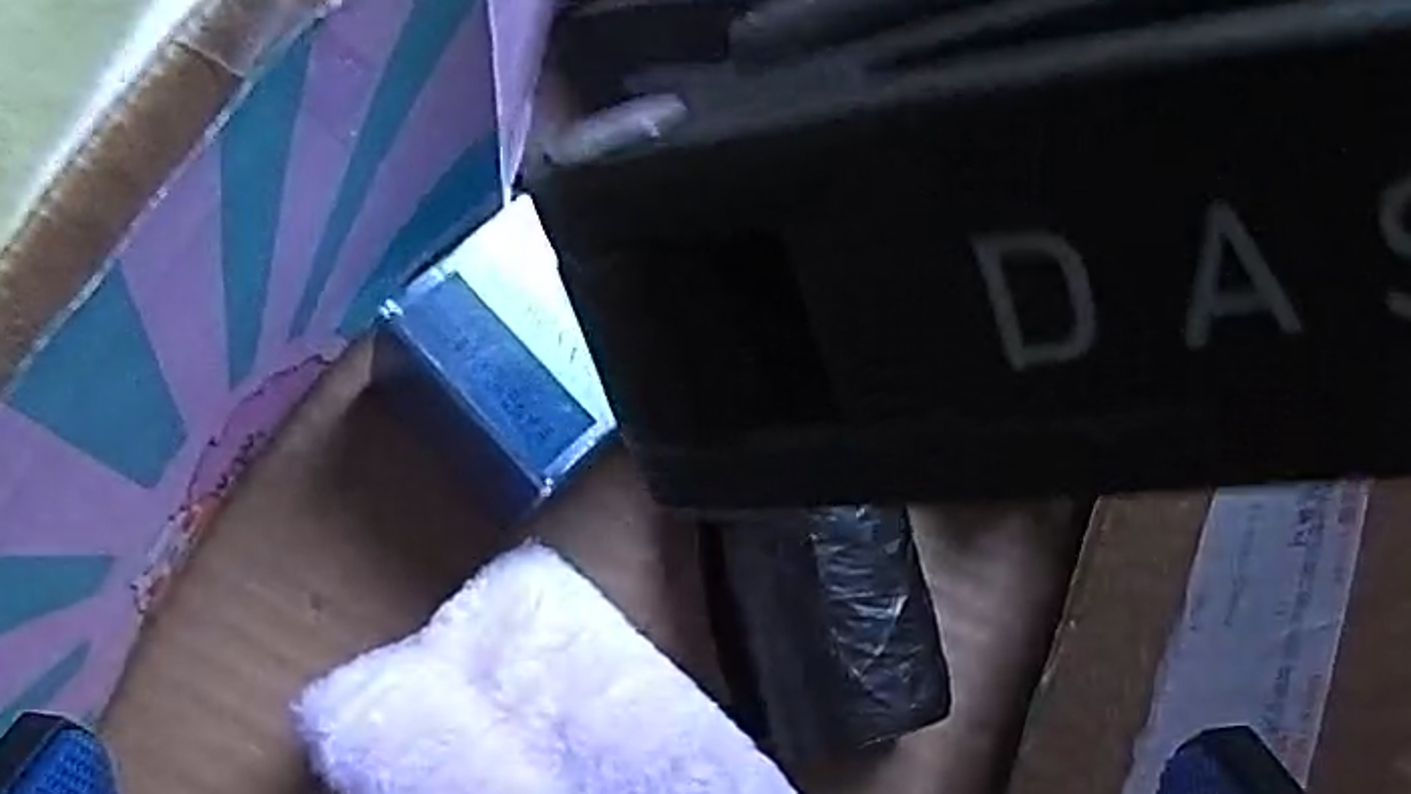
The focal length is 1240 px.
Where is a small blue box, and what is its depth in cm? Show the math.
Location: (477, 352)
Edges: (428, 272), (596, 451)
Apparent span = √((596 − 428)² + (451 − 272)²) = 245 px
Physical span ≈ 3.7 cm
Distance from the camera = focal length × physical span ÷ apparent span = 1240 × 3.7 ÷ 245 = 18.7 cm
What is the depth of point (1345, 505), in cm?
16.2
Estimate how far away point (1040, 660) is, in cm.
22.3
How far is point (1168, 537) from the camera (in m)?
0.20
